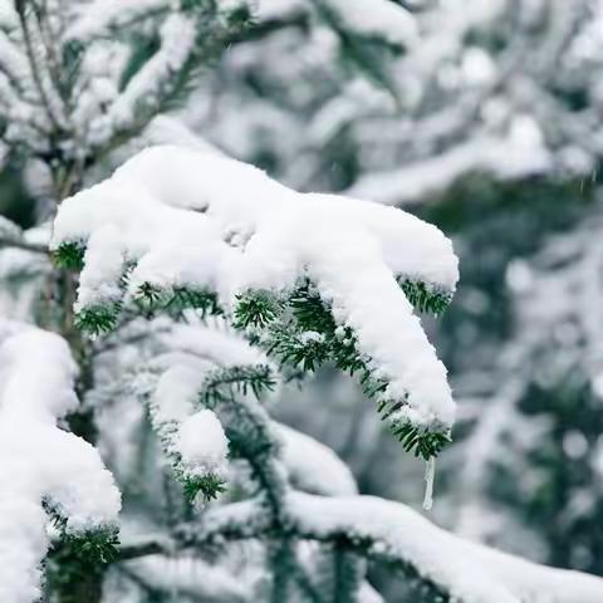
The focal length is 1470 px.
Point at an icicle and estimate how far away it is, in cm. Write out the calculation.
Location: (429, 483)
Endpoints: (427, 510), (432, 456)
Apparent span = √((432 - 427)² + (510 - 456)²) = 54 px
True span ≈ 4.2 cm
Distance = focal length × true span / apparent span = 1470 × 4.2 / 54 = 114.3 cm
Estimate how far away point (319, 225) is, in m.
1.10
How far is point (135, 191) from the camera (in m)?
1.17
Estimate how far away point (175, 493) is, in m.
1.44
